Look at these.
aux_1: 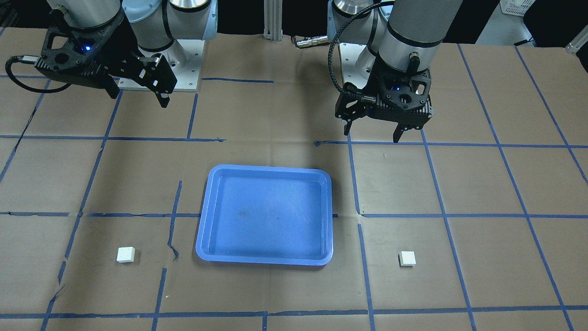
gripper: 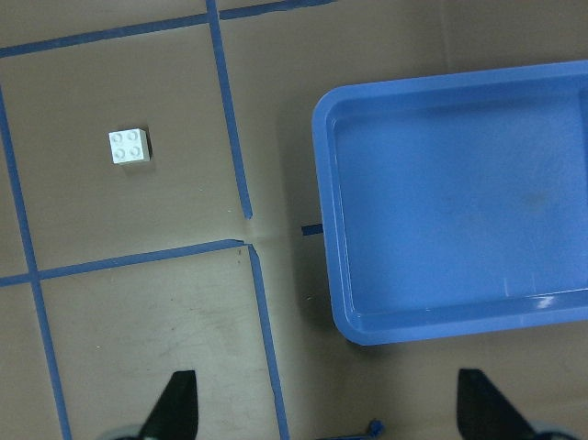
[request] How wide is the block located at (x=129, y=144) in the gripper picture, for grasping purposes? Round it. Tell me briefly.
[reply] It's about 4 centimeters across.
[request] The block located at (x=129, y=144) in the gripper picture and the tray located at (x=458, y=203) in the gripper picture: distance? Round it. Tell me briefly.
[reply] The distance is about 35 centimeters.
